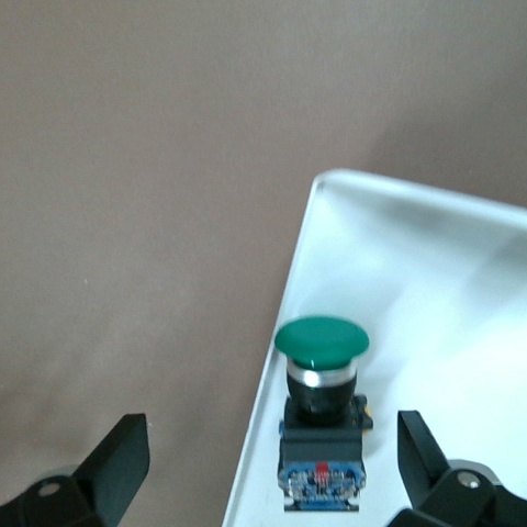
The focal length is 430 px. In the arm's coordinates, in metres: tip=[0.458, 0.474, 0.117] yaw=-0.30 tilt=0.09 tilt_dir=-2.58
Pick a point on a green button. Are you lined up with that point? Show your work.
Green button: at (321, 343)
Where the gripper would land: (278, 392)
Gap right in the image ≈ 0.018 m
Gap up in the image ≈ 0.021 m
Image right, in the arm's axes = (cos(yaw), sin(yaw)) = (cos(-0.30), sin(-0.30)) = (0.955, -0.296)
Image up, in the arm's axes = (-sin(yaw), cos(yaw)) = (0.296, 0.955)
Move = gap right × image right + gap up × image up = 0.018 × (0.955, -0.296) + 0.021 × (0.296, 0.955) = (0.023, 0.015) m
New position = tip + move = (0.458, 0.474) + (0.023, 0.015) = (0.481, 0.489) m
Length of the move = √(0.023² + 0.015²) = 0.027 m
Lined up (within 0.02 m)? 0.027 ≥ 0.02, so no
